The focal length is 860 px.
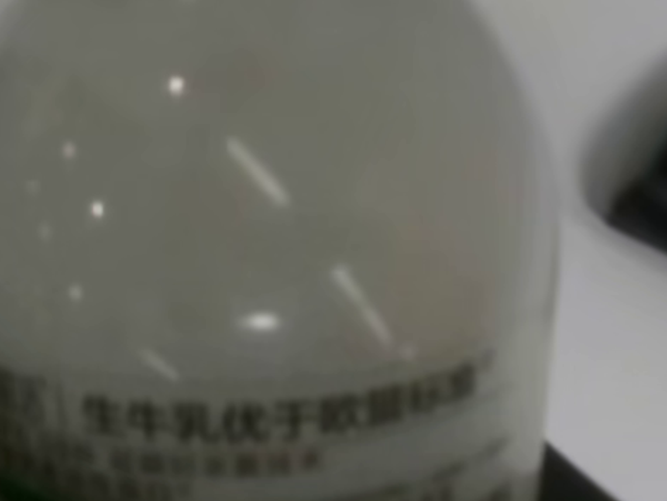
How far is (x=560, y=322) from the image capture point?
0.288 metres

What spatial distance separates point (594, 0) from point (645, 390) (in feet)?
0.435

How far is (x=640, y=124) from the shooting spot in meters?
0.295

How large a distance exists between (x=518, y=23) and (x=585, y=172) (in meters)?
0.056

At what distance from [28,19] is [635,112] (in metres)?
0.206

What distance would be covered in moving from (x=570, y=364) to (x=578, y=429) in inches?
0.83

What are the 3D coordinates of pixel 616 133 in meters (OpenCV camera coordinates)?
(0.096, -0.039, 0.296)

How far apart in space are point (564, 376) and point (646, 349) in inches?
1.14

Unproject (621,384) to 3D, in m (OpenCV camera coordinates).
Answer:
(0.095, 0.044, 0.287)

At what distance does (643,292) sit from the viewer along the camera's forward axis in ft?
0.955

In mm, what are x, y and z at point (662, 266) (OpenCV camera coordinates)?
(110, 5, 292)

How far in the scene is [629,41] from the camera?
0.299m

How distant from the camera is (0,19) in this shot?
0.291 metres

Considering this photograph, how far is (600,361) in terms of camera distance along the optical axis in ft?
0.943

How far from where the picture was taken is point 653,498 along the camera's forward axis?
11.09 inches

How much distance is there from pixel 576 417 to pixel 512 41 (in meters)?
0.127

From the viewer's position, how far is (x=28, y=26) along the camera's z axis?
29.1 centimetres

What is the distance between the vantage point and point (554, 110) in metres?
0.296
